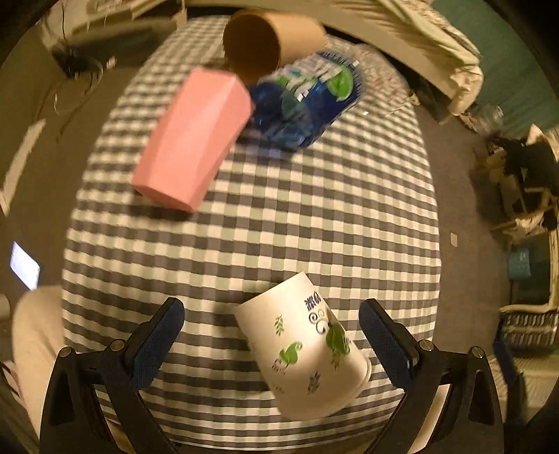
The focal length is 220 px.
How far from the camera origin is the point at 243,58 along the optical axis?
0.176m

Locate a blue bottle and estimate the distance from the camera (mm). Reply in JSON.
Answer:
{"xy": [307, 101], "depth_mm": 127}

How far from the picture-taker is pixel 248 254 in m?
0.163

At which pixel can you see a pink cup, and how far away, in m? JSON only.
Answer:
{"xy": [192, 140], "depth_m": 0.116}

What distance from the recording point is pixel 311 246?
0.173m

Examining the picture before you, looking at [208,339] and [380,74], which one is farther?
[380,74]

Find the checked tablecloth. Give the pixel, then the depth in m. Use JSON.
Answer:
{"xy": [280, 217], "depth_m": 0.172}

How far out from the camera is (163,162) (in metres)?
0.111

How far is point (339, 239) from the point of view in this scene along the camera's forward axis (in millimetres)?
179

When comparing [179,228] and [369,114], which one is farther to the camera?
[369,114]

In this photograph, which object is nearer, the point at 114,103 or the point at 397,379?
the point at 397,379

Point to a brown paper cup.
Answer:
[259, 42]

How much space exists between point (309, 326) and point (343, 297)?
7.3 centimetres

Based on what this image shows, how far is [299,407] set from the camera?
94mm

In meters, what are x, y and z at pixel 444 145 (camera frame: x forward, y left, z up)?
(1.015, -1.195, 0.647)

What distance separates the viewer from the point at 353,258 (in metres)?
0.178

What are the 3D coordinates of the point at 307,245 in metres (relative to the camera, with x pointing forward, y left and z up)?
(0.173, -0.029, -0.005)

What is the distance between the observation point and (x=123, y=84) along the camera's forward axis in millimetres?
161

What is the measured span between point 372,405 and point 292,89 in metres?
0.295

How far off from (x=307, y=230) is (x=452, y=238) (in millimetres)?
1191

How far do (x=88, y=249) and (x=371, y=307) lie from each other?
0.215 metres
